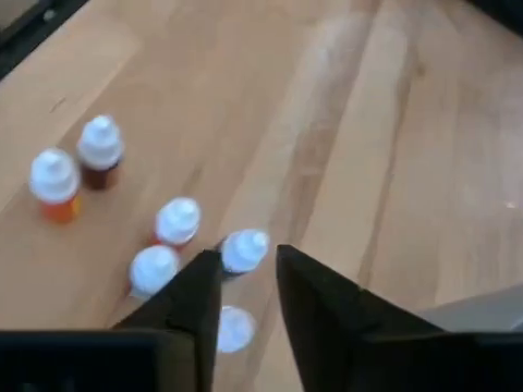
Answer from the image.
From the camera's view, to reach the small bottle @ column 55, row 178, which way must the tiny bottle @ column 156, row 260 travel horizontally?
left
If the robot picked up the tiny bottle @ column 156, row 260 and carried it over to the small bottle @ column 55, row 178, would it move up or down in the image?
up
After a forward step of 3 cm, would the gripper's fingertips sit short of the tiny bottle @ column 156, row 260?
no
